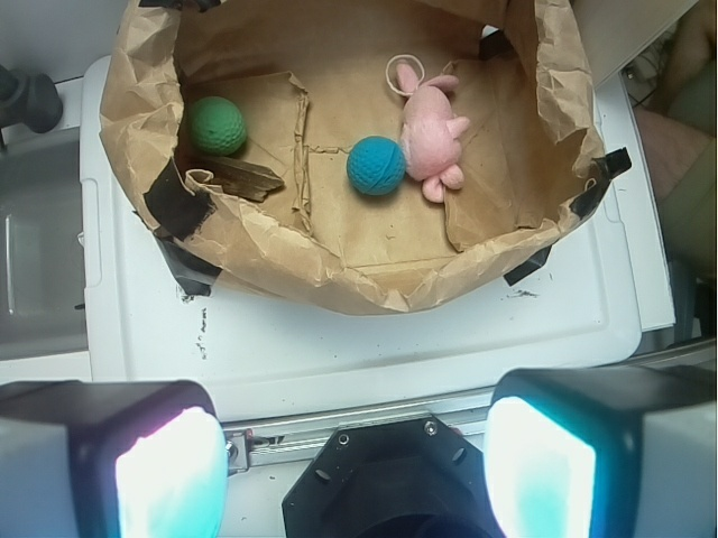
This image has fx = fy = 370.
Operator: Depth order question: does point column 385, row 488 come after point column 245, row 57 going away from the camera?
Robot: no
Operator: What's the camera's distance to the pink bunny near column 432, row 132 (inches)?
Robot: 9.6 inches
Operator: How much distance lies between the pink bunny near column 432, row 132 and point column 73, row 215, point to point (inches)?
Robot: 11.7 inches
